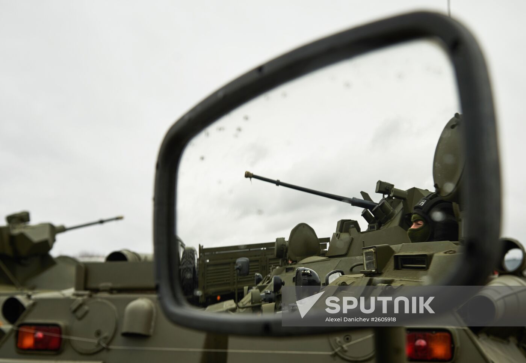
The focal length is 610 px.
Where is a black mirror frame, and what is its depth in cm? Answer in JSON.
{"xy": [311, 62], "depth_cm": 51.4}
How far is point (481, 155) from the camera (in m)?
0.425
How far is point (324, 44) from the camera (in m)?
0.499
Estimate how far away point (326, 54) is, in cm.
50.4
